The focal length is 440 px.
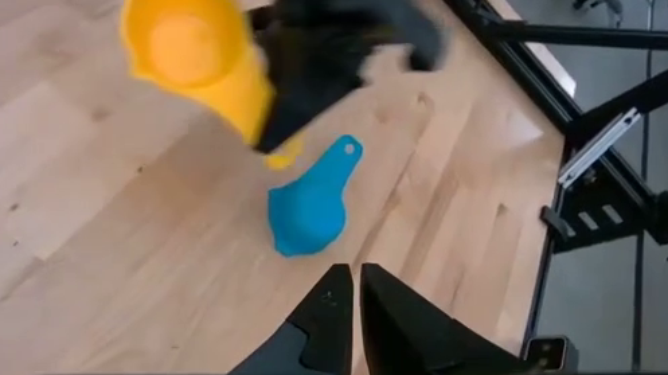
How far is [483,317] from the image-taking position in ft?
1.55

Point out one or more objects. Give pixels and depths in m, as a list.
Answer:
- cup (194, 46): 0.259 m

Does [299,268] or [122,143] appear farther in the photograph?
[299,268]

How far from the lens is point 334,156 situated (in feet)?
1.39

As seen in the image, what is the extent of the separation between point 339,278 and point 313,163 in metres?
0.33

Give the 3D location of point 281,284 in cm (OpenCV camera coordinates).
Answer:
(-4.3, 8.0, 35.5)

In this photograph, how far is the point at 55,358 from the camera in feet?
0.83

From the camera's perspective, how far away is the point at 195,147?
1.175 ft

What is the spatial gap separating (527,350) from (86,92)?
496 millimetres

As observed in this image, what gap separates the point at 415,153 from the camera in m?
0.51

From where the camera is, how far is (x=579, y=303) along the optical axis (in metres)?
2.06

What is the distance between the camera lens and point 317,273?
0.38 m

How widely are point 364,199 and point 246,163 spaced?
12.8 cm

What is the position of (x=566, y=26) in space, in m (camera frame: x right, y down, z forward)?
(0.336, -0.233, 0.647)

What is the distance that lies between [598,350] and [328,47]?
2.30m

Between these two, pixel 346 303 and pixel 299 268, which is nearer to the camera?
pixel 346 303

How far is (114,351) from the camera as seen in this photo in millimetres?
271

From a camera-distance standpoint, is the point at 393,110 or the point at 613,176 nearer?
the point at 393,110
